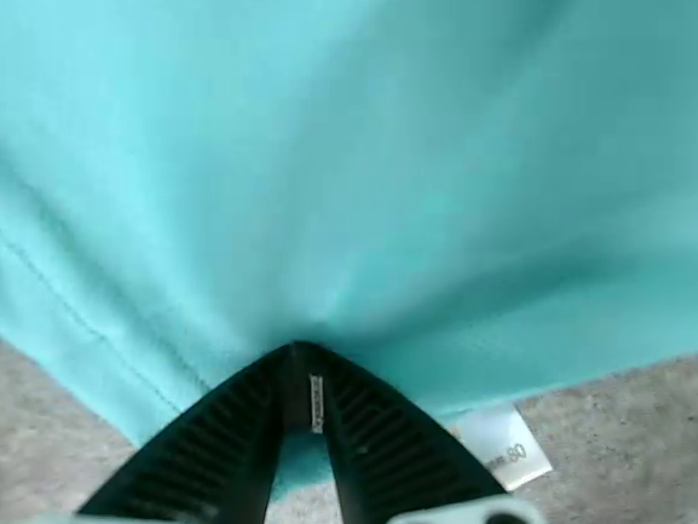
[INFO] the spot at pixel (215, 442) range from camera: 94 mm.
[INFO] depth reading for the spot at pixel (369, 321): 115 mm.
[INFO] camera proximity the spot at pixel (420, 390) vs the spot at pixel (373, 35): The spot at pixel (373, 35).
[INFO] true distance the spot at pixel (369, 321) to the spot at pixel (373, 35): 57 mm.
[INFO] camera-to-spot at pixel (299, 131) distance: 90 mm.
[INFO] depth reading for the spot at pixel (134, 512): 80 mm.
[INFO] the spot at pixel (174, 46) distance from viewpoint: 79 mm.
